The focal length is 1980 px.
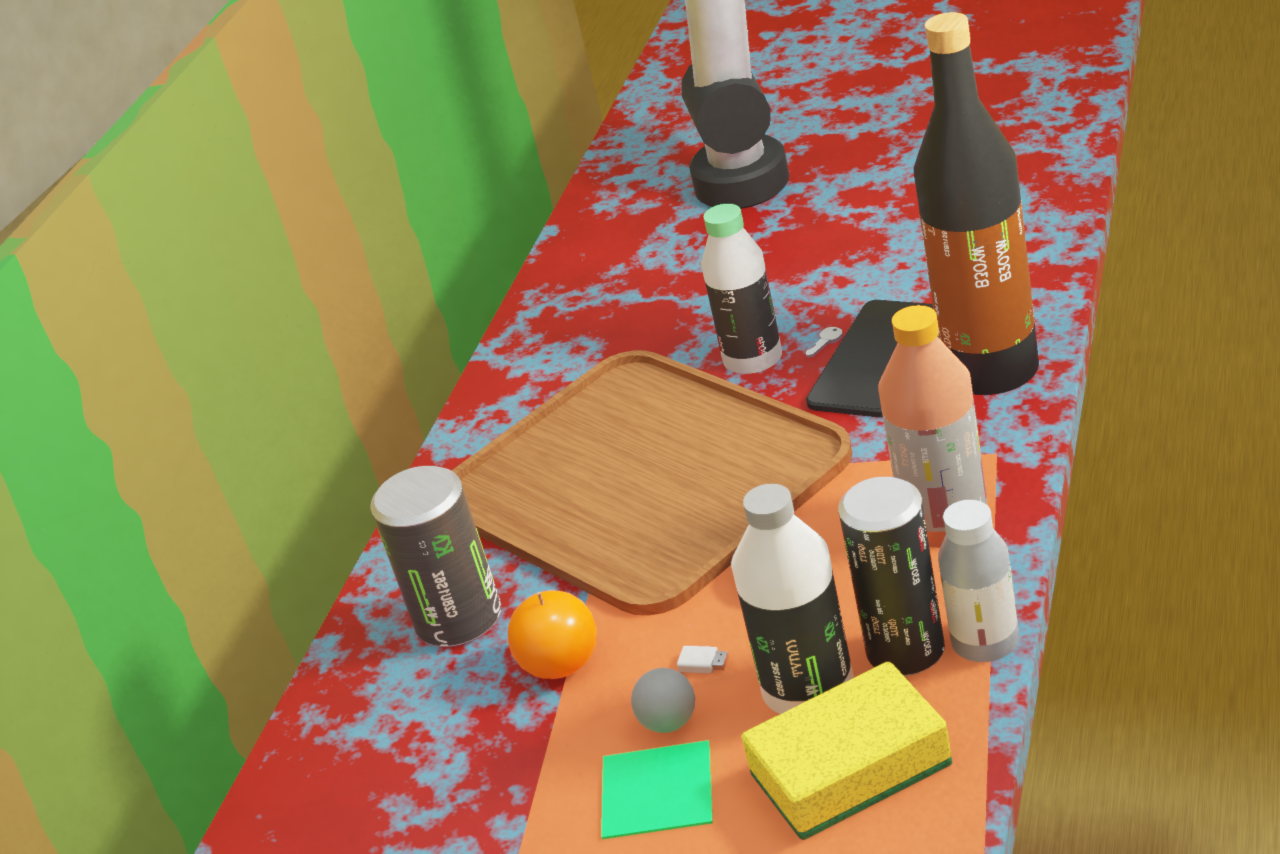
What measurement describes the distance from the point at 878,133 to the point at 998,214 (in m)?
0.48

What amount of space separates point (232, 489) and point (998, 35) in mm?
922

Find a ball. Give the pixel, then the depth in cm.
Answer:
(663, 700), 129.5 cm

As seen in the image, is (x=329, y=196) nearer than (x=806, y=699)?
No

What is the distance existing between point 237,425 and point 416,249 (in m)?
0.39

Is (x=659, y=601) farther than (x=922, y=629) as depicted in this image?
Yes

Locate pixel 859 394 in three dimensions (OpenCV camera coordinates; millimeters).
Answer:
(174, -26, 1571)

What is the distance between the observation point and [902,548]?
125.1cm

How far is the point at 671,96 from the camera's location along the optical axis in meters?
2.08

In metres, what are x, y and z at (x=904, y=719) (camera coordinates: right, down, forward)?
(0.165, 0.182, 1.234)

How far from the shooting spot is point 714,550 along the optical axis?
146.0cm

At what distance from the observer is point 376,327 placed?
6.296 ft

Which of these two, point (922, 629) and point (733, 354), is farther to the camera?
point (733, 354)

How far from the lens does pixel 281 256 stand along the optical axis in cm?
174.7

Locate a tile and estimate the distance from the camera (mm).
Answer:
(656, 790), 1278 mm

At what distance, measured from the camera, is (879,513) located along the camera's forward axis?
4.092 feet

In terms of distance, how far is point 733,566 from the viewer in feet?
4.16

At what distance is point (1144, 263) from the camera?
9.840 ft

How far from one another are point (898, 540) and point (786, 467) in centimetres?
28.4
